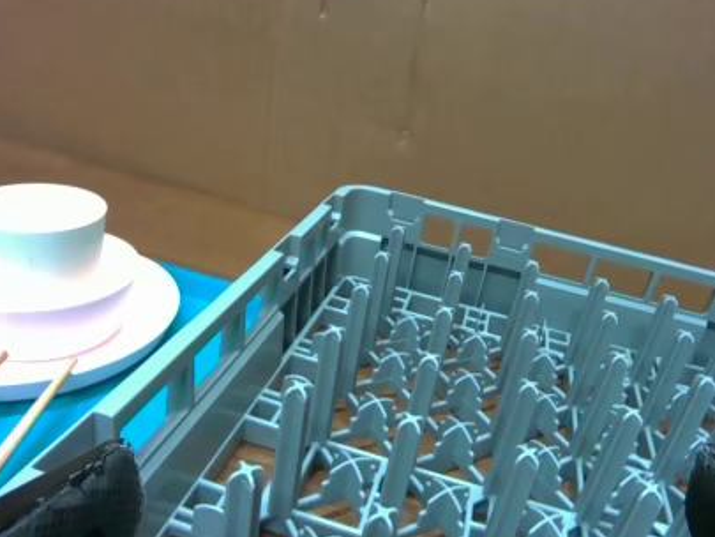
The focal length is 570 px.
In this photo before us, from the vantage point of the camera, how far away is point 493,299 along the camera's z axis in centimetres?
48.7

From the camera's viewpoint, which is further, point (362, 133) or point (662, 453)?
point (362, 133)

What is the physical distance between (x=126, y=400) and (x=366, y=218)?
296mm

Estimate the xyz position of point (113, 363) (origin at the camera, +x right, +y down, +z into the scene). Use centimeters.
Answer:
(-14.7, 5.8, 36.5)

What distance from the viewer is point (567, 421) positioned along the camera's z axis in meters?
0.394

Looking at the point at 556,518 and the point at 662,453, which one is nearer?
the point at 556,518

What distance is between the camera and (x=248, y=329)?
344mm

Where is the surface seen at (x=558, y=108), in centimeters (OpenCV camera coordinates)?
(19.2, -15.2, 52.6)

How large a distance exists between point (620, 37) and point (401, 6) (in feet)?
0.672

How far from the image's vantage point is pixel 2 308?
347mm

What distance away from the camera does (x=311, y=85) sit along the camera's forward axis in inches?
23.81

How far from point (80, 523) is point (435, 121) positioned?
0.536 metres

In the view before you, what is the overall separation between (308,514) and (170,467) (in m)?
0.070

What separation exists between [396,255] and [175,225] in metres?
0.262

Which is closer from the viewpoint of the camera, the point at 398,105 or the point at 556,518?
the point at 556,518

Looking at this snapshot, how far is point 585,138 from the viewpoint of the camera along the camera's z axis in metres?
0.528

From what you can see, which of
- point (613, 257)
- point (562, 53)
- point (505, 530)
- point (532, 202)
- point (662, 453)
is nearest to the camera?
point (505, 530)

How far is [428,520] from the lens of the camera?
0.297 m

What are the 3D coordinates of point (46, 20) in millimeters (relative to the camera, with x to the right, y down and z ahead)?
(-356, -286, 689)

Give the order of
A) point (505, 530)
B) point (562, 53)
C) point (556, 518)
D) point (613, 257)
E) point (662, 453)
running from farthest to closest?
point (562, 53) > point (613, 257) > point (662, 453) > point (556, 518) > point (505, 530)

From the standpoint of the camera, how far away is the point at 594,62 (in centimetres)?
50.1

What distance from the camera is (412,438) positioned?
27.8 cm

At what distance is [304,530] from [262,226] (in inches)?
16.27
